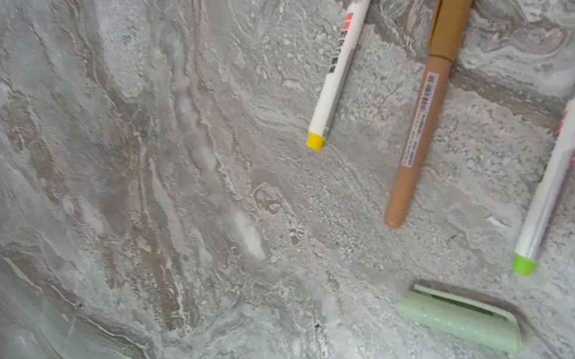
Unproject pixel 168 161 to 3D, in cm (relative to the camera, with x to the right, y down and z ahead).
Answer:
(-8.0, -1.0, 29.5)

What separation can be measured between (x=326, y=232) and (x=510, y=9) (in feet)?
0.450

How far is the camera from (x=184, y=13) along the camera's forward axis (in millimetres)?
292

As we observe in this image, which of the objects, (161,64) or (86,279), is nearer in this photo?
(161,64)

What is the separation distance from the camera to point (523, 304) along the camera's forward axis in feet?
0.550

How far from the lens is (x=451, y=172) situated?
19.0cm

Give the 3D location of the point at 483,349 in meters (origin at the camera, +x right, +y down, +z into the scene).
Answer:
(0.095, 0.077, 0.176)

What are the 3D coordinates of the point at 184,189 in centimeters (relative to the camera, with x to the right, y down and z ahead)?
(-6.8, 0.8, 28.6)

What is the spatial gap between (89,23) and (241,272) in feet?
0.743

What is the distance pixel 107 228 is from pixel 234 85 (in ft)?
0.503

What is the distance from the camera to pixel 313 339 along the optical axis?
22.6cm

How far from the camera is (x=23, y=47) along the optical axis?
0.396 metres

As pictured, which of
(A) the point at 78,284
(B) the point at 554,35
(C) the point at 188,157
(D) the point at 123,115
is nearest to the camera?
(B) the point at 554,35

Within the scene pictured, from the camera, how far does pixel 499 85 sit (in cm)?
18.0

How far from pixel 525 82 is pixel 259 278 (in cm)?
17.7

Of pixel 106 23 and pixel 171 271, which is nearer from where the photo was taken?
pixel 171 271

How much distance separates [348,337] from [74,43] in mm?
307

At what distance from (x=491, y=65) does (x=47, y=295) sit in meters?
0.385

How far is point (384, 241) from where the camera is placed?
20.6 centimetres

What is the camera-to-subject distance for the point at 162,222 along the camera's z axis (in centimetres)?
29.6

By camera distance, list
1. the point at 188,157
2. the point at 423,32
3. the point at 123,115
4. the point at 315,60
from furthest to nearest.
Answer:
1. the point at 123,115
2. the point at 188,157
3. the point at 315,60
4. the point at 423,32

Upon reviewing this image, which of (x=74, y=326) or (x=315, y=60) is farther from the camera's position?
(x=74, y=326)

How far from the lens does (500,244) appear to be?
17.5cm
